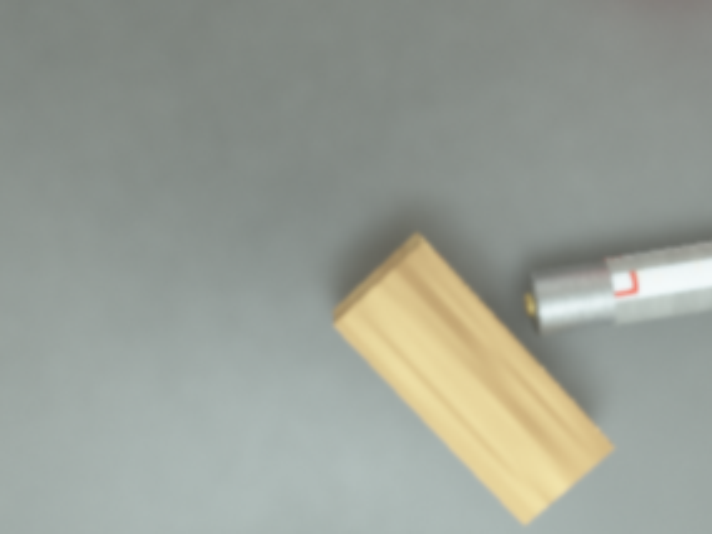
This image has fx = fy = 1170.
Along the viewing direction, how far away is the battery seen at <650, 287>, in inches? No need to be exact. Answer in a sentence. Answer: From the viewpoint of this photo, the battery seen at <650, 287> is 10 inches away.
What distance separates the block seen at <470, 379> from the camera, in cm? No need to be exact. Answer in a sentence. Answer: Measured from the camera, the block seen at <470, 379> is 25 centimeters away.
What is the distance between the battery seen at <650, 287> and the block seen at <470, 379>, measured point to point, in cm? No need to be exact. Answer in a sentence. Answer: The actual distance between the battery seen at <650, 287> and the block seen at <470, 379> is close to 4 centimeters.
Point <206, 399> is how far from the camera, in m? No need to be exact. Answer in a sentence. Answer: The estimated depth of point <206, 399> from the camera is 0.27 meters.
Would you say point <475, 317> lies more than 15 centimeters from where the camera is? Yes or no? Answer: Yes
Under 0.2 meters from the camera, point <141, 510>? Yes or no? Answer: No
